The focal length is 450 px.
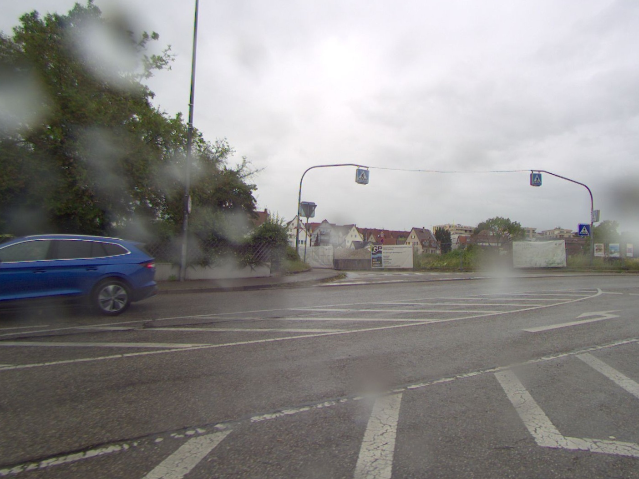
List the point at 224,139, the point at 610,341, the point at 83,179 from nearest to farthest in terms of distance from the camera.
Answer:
the point at 610,341
the point at 83,179
the point at 224,139

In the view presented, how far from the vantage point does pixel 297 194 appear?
82.8 ft

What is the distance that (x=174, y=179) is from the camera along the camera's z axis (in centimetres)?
1718

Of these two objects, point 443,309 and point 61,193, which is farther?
point 61,193

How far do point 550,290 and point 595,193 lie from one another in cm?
2030

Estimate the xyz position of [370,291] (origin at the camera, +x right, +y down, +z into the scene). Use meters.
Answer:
(1.52, 1.50, 13.34)

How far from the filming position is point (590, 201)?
30621 mm

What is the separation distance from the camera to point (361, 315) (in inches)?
366

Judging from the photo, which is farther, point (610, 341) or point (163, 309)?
point (163, 309)

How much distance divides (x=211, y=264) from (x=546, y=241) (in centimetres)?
2448

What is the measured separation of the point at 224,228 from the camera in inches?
836

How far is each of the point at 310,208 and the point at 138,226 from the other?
8182 millimetres

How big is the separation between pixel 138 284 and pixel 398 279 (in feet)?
34.9

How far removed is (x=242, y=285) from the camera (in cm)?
1427

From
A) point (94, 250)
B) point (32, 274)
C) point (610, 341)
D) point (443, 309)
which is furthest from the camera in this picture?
point (443, 309)

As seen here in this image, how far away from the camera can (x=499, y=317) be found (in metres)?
9.17

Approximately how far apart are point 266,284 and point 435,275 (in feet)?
26.1

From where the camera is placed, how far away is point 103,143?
13.8 m

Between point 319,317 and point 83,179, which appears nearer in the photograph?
point 319,317

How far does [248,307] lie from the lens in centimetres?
1017

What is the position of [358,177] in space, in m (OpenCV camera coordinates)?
(2.31, -3.50, 26.29)

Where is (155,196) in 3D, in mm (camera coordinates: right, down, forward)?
(-5866, -1464, 16128)

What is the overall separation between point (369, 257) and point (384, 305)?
1012 inches
